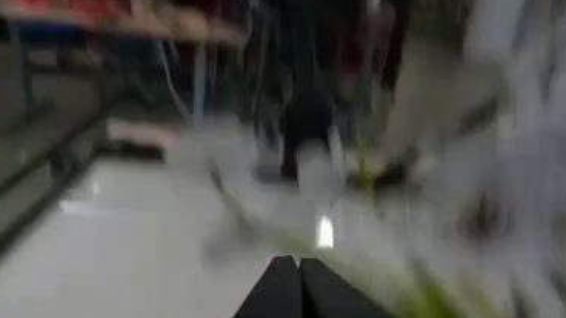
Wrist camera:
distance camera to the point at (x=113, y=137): 98.5 cm
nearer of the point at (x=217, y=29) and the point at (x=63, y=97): the point at (x=217, y=29)
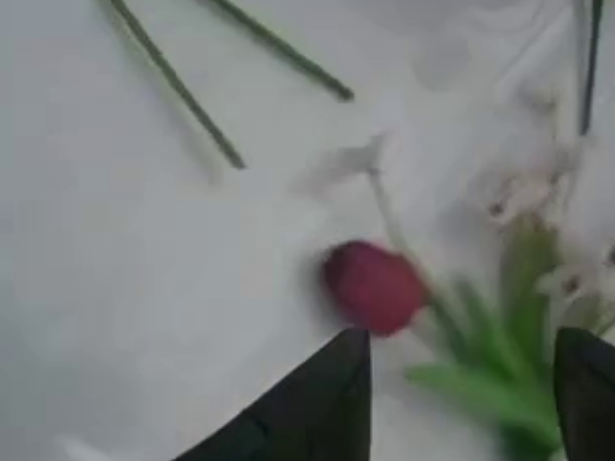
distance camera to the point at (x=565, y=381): 9.3 cm
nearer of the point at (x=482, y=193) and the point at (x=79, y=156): the point at (x=79, y=156)
